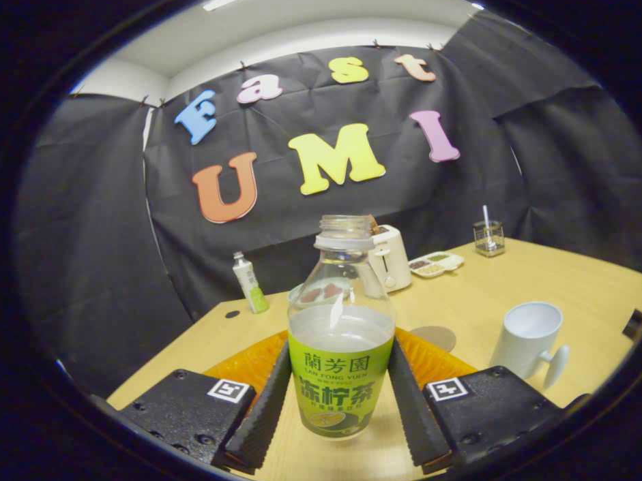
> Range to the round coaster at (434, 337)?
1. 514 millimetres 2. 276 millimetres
2.
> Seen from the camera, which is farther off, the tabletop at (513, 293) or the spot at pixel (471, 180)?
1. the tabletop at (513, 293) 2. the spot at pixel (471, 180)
2.
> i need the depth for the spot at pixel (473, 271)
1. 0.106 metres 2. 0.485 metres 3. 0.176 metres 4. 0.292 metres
2.
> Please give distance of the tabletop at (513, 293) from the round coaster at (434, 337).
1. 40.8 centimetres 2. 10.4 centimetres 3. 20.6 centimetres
3.
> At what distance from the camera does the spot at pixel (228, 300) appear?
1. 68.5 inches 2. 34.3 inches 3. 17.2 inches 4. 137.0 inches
2.
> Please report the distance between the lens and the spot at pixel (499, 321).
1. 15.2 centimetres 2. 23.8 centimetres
2.
